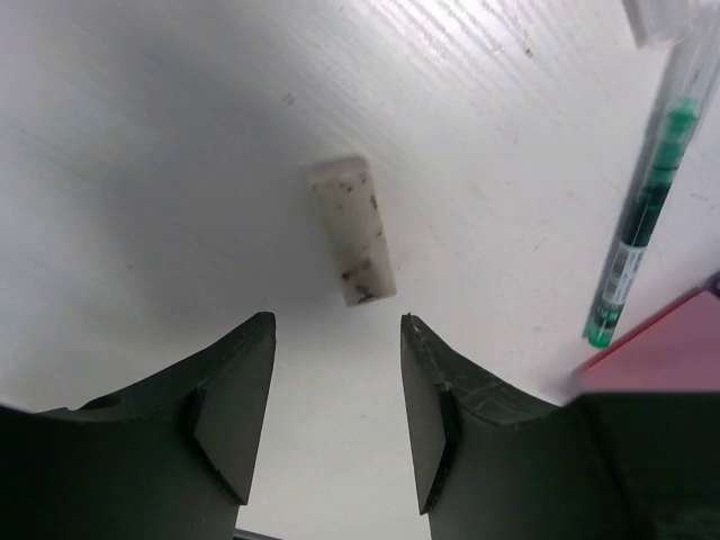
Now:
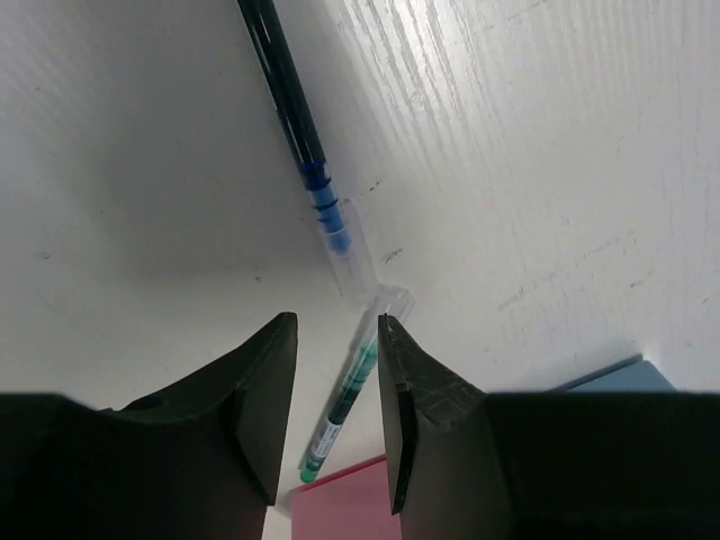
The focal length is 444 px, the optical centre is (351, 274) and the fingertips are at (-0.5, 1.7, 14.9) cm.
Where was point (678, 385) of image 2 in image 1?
out of view
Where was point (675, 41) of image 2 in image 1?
out of view
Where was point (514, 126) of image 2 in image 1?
out of view
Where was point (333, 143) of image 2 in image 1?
out of view
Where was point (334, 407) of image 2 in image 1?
[634, 223]
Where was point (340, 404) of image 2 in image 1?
[644, 214]
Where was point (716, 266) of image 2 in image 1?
out of view
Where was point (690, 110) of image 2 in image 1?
out of view
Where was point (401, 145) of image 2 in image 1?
out of view
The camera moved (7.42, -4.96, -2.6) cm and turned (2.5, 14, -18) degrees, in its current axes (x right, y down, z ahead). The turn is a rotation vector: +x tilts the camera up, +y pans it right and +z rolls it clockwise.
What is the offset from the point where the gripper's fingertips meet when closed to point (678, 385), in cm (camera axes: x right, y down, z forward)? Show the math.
Match in image 1: out of view, so can't triangulate
Depth by eye ≈ 25.9 cm
Right of the camera ≈ 19.4 cm
Down from the camera ≈ 6.6 cm
From the fingertips = (right, down, depth) - fingertips = (19.4, 6.6, 25.9) - (-0.5, 1.7, 14.9) = (19.9, 4.9, 11.0) cm
Between the fingers? no
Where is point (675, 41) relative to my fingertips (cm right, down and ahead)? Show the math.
Match in image 1: out of view, so can't triangulate
Depth by eye ≈ 14.0 cm
Right of the camera ≈ 10.4 cm
Down from the camera ≈ -7.5 cm
From the fingertips = (right, down, depth) - fingertips = (10.4, -7.5, 14.0) - (-0.5, 1.7, 14.9) = (10.9, -9.2, -0.9) cm
Between the fingers? no
